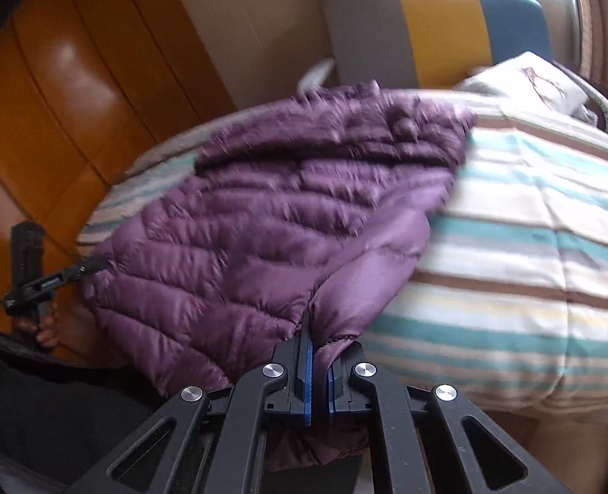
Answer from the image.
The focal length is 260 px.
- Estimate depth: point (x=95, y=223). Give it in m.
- About 0.735 metres from the camera.
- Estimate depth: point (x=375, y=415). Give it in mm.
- Roughly 62 millimetres.
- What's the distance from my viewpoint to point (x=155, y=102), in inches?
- Maybe 44.0 inches.
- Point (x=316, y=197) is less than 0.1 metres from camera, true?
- no
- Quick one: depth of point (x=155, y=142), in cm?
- Its depth is about 118.2 centimetres.
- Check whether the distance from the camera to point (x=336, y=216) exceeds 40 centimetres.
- no
